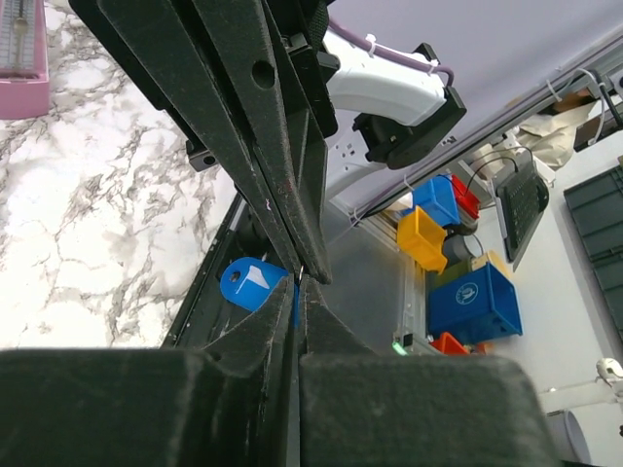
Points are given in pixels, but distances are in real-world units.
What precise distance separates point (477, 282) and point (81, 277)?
2323mm

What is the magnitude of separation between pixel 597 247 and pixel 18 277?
270.9cm

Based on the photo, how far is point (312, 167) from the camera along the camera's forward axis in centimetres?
18.3

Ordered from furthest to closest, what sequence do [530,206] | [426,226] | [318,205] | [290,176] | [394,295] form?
1. [426,226]
2. [394,295]
3. [530,206]
4. [318,205]
5. [290,176]

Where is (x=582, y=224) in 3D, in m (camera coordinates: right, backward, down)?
(1.692, -2.376, -0.088)

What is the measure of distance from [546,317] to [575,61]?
6.541ft

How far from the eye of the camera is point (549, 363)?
2.107m

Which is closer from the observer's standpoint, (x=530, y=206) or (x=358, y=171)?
(x=358, y=171)

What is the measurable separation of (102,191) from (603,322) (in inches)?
95.48

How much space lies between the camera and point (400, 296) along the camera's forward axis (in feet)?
3.314

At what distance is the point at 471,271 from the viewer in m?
2.600

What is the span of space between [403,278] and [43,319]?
82.7 centimetres

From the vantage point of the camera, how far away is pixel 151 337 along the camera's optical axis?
1.807ft

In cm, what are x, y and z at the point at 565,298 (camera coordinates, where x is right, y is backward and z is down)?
(148.1, -222.6, 35.4)

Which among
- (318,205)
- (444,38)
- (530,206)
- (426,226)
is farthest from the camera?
(426,226)

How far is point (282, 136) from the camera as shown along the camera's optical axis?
139 millimetres

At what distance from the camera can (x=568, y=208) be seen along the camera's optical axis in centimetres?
248.9

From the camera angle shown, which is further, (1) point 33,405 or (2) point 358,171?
(2) point 358,171

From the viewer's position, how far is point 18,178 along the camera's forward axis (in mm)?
523

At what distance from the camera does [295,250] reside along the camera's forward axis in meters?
0.148

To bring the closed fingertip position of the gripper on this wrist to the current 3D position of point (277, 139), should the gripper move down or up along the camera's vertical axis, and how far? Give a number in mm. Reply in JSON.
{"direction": "up", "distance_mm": 55}

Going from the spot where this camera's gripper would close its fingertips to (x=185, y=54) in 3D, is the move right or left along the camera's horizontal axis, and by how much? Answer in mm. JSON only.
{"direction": "left", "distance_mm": 37}

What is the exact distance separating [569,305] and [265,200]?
256.4 cm

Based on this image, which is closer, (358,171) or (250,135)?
(250,135)

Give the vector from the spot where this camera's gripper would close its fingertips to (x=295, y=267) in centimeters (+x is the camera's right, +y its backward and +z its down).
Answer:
(-0.1, 0.1, -0.8)

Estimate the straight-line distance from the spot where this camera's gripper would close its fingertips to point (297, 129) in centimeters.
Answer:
7.0

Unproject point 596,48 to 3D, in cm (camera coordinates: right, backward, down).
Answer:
(47.7, -63.8, -32.1)
